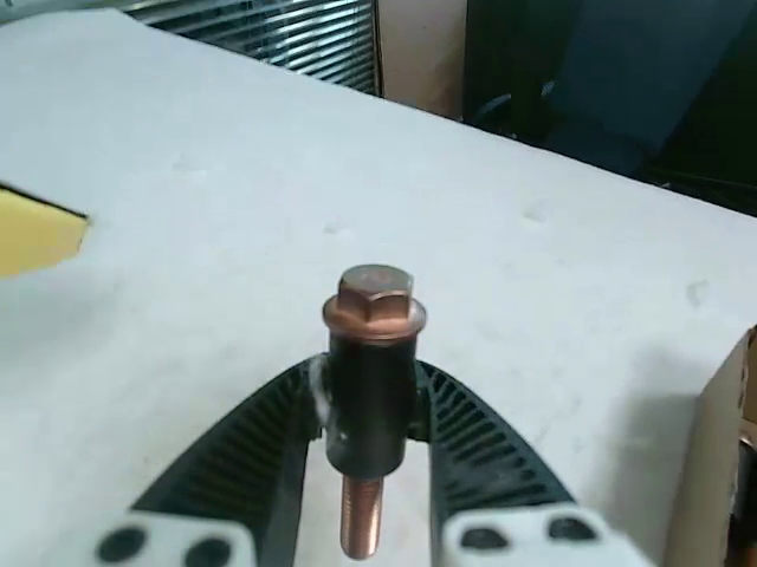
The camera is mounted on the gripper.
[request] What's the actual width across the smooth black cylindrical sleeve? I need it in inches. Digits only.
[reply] 0.7
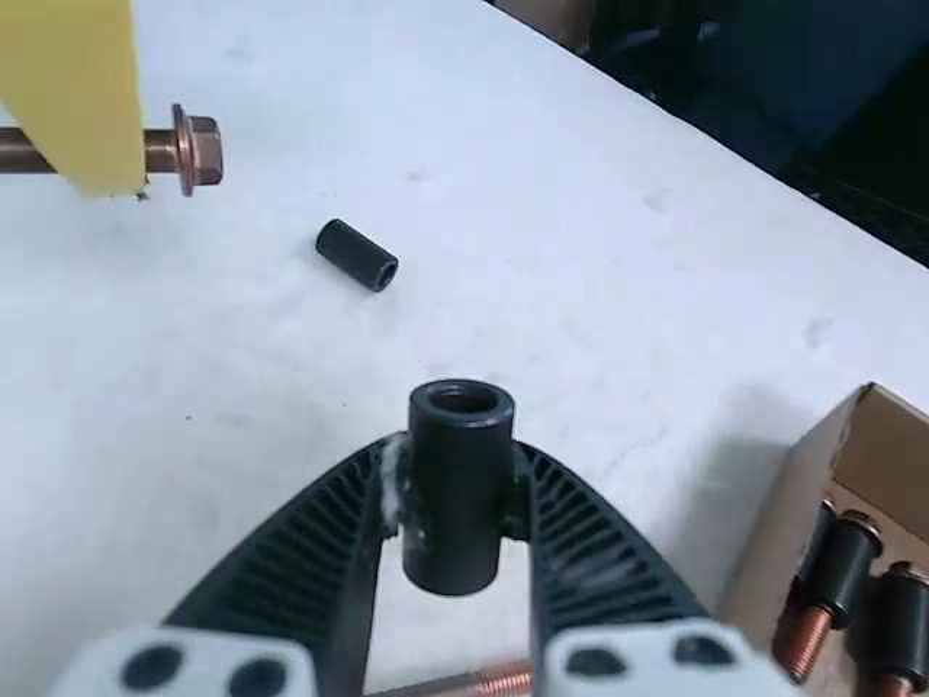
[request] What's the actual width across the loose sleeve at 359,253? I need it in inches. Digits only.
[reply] 0.7
